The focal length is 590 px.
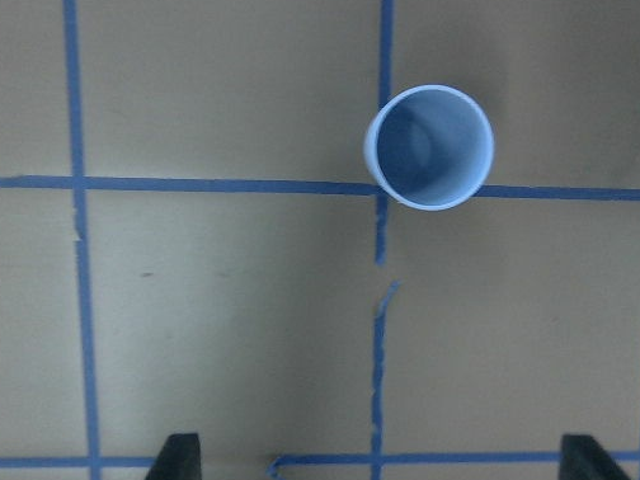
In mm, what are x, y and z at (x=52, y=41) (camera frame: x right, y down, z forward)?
(-204, -152, 457)

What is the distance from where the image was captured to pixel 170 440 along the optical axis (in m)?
0.129

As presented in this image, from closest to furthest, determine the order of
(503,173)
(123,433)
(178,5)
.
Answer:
1. (178,5)
2. (503,173)
3. (123,433)

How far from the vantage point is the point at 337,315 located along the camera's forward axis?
20.01 inches

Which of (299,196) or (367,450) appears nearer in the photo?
(299,196)

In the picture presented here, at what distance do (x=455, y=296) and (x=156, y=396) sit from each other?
271 mm

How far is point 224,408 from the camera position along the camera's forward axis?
1.710 ft

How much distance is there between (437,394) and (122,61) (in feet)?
1.251

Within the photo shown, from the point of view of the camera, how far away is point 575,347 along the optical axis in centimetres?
52.0

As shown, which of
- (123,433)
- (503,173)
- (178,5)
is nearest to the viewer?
(178,5)

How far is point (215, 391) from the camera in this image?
0.518m

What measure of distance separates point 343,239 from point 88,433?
0.278 meters

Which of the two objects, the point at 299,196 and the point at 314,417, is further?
the point at 314,417

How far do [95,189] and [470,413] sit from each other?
0.373 metres

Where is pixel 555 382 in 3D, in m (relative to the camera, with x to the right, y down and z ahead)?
(0.210, 0.128, 0.526)

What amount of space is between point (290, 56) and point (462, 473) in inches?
15.60

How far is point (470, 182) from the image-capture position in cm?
39.3

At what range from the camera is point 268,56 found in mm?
465

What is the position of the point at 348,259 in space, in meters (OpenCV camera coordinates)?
(0.024, 0.017, 0.499)

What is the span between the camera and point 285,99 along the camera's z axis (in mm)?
472

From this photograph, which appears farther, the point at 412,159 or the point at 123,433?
the point at 123,433

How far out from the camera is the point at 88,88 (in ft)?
1.527

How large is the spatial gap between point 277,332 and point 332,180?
13.7 cm
